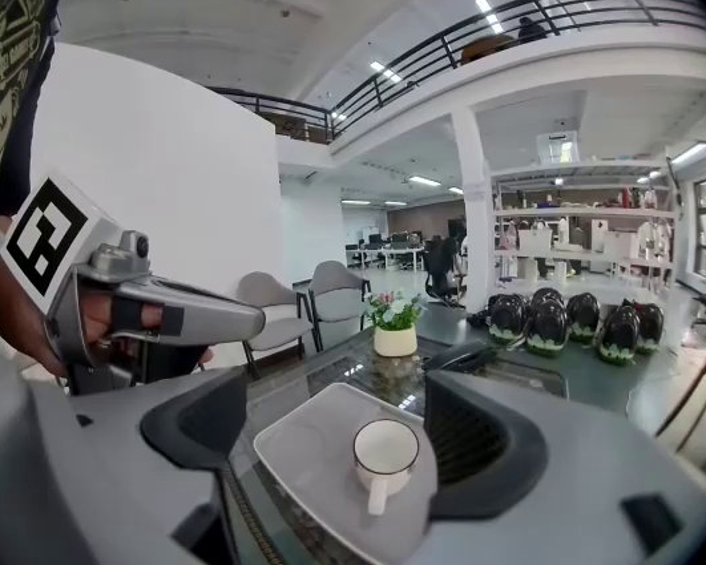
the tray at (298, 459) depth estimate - 10.0in.
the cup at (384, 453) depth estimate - 7.6in.
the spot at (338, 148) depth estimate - 125.4in.
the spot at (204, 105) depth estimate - 36.4in.
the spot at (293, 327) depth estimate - 51.2in.
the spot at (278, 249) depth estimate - 61.0in.
